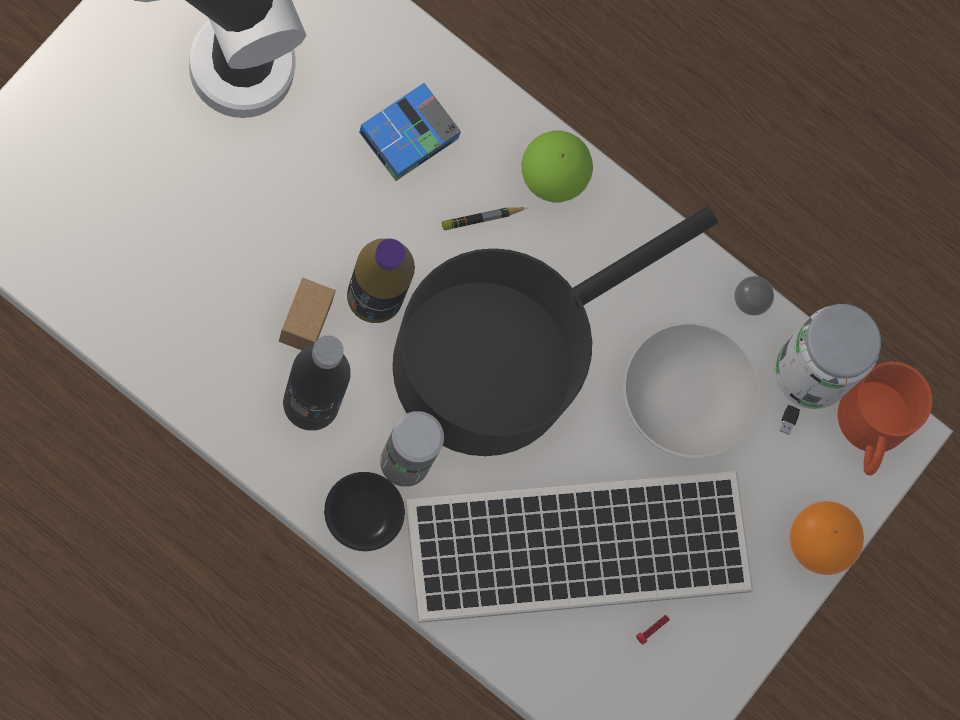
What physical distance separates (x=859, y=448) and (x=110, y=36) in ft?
3.04

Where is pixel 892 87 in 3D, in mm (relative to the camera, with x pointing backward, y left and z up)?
(-4155, -606, 400)

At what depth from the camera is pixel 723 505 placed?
301.1 centimetres

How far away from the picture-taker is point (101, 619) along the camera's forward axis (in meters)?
3.82

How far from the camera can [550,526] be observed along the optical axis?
2.98 metres

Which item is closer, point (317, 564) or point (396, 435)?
point (396, 435)

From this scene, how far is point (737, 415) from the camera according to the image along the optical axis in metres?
3.04

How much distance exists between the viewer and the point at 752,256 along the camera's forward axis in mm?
4063

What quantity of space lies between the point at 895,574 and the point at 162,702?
1038mm

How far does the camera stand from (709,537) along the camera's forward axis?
9.846ft

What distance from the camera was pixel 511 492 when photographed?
298.8 cm

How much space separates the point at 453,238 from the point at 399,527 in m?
0.33

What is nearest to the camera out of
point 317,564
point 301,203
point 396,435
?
point 396,435

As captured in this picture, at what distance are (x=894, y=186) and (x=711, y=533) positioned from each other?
4.092 feet

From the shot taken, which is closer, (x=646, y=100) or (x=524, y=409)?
(x=524, y=409)

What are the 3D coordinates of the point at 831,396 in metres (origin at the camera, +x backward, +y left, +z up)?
(-3.006, -0.374, -0.039)

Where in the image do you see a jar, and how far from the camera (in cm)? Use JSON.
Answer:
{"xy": [828, 356], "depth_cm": 293.1}

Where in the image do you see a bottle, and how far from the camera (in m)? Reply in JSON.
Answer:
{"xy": [317, 384], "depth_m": 2.833}

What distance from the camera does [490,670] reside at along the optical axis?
9.689 ft
